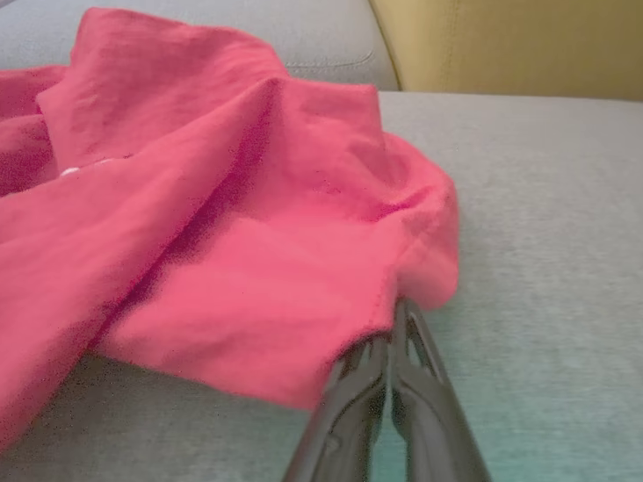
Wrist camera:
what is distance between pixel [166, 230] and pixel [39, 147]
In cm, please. roughly 9.5 centimetres
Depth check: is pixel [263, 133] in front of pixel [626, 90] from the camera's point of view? yes
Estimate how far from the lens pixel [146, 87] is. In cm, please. roughly 20.6 centimetres
